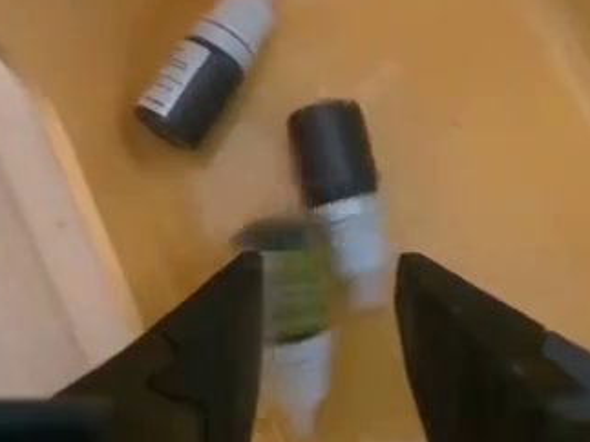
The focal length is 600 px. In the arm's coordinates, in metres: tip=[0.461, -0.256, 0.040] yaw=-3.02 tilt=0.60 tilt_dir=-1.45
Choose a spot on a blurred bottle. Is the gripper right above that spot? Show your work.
Blurred bottle: pixel (295, 302)
Where the gripper would land: (319, 300)
Offset right in the picture ≈ -0.005 m
Offset up in the picture ≈ 0.000 m
Picture right, in the arm's axes = (cos(yaw), sin(yaw)) = (cos(-3.02), sin(-3.02)) = (-0.993, -0.121)
Picture up, in the arm's axes = (-sin(yaw), cos(yaw)) = (0.121, -0.993)
Move = offset right · picture right + offset up · picture up = -0.005 · (-0.993, -0.121) + 0.000 · (0.121, -0.993) = (0.005, 0.001) m
New position = tip + move = (0.461, -0.256) + (0.005, 0.001) = (0.466, -0.255) m
Length of the move = √(0.005² + 0.001²) = 0.005 m
Lined up (within 0.02 m)? 0.005 < 0.02, so yes
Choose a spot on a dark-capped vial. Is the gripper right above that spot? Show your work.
Dark-capped vial: pixel (338, 192)
Where the gripper would land: (319, 300)
Offset right in the picture ≈ 0.005 m
Offset up in the picture ≈ 0.026 m
Picture right, in the arm's axes = (cos(yaw), sin(yaw)) = (cos(-3.02), sin(-3.02)) = (-0.993, -0.121)
Picture up, in the arm's axes = (-sin(yaw), cos(yaw)) = (0.121, -0.993)
Move = offset right · picture right + offset up · picture up = 0.005 · (-0.993, -0.121) + 0.026 · (0.121, -0.993) = (-0.002, -0.026) m
New position = tip + move = (0.461, -0.256) + (-0.002, -0.026) = (0.459, -0.282) m
Length of the move = √((-0.002)² + (-0.026)²) = 0.026 m
Lined up (within 0.02 m)? 0.026 ≥ 0.02, so no
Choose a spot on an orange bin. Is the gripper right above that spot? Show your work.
Orange bin: pixel (512, 46)
Where the gripper would land: (319, 300)
Offset right in the picture ≈ 0.055 m
Offset up in the picture ≈ 0.068 m
Picture right, in the arm's axes = (cos(yaw), sin(yaw)) = (cos(-3.02), sin(-3.02)) = (-0.993, -0.121)
Picture up, in the arm's axes = (-sin(yaw), cos(yaw)) = (0.121, -0.993)
Move = offset right · picture right + offset up · picture up = 0.055 · (-0.993, -0.121) + 0.068 · (0.121, -0.993) = (-0.046, -0.074) m
New position = tip + move = (0.461, -0.256) + (-0.046, -0.074) = (0.415, -0.330) m
Length of the move = √((-0.046)² + (-0.074)²) = 0.087 m
Lined up (within 0.02 m)? 0.087 ≥ 0.02, so no
